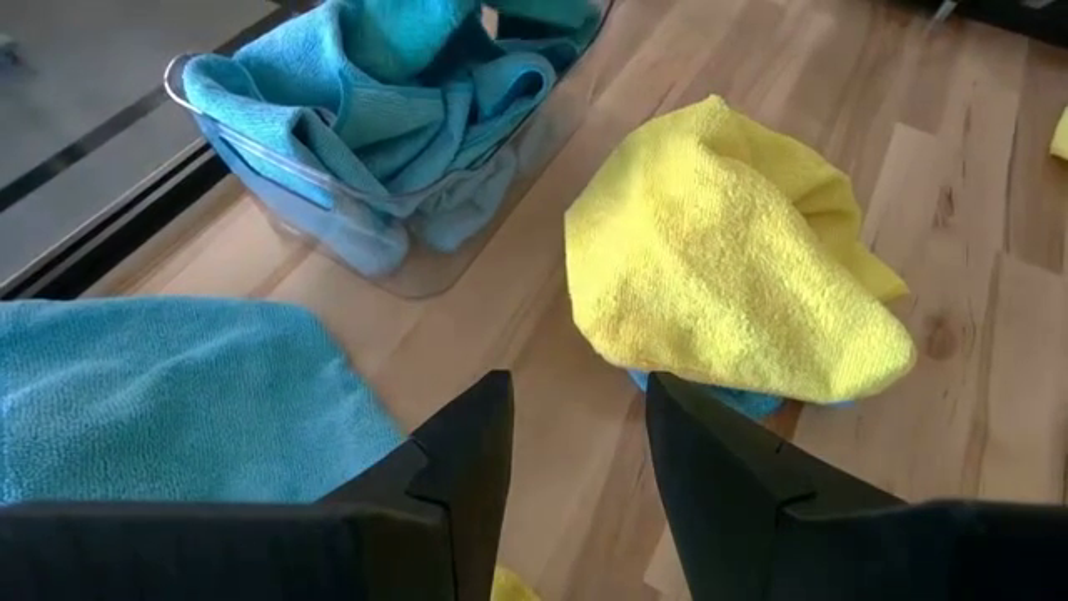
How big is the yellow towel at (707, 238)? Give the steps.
Physical size ≈ 18.7 cm
Edge pixels: (566, 214), (890, 271)
Apparent size = √((890 - 566)² + (271 - 214)²) = 329 px
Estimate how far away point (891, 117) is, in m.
0.45
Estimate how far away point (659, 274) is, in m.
0.27
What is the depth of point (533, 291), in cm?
34.3
